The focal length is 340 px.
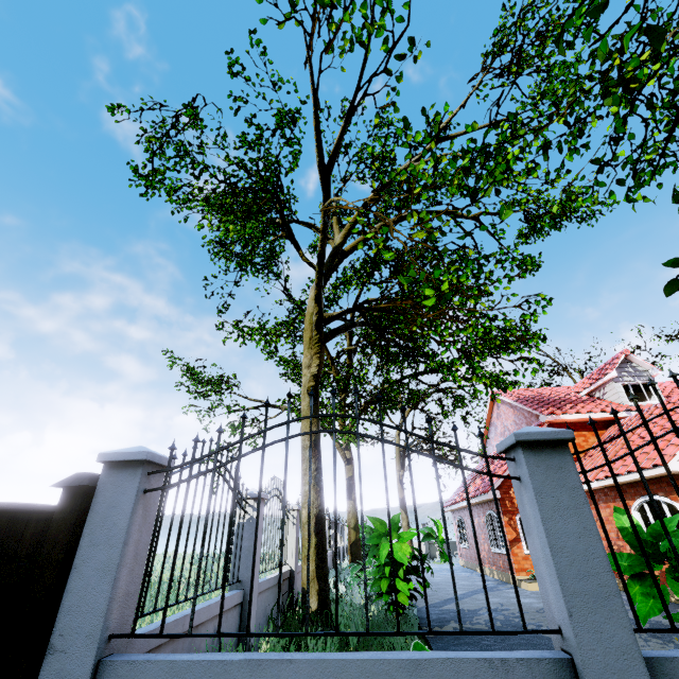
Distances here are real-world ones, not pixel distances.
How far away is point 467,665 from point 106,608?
2.38 metres

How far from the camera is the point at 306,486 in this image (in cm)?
789

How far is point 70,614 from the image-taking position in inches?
91.2

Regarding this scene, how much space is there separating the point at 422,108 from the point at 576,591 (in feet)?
20.3

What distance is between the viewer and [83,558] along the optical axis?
2.48 metres

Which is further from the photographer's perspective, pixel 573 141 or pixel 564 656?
pixel 573 141

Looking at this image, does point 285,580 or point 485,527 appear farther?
point 485,527

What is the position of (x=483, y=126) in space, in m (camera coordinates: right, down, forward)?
(4.11, -6.07, 9.70)

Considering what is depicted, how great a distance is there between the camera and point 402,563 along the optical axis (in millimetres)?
7785

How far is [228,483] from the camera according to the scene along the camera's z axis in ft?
15.9

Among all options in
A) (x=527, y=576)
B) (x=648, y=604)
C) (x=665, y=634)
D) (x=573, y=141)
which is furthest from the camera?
(x=527, y=576)

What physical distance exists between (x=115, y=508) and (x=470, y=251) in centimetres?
516

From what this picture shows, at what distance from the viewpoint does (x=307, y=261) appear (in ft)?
36.3

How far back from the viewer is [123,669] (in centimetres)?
218

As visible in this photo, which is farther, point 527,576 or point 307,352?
point 527,576

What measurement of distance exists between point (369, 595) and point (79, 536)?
35.6ft

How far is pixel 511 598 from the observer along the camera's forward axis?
35.3ft

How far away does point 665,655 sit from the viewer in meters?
2.03

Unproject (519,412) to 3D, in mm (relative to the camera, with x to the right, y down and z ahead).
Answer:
(9874, 3990, 18641)

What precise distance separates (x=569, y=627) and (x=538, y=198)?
15991mm

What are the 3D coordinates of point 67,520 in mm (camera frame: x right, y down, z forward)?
(-2082, 1384, 2598)

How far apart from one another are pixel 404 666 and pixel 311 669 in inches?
22.7

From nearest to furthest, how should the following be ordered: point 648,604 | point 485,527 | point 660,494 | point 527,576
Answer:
point 648,604, point 660,494, point 527,576, point 485,527
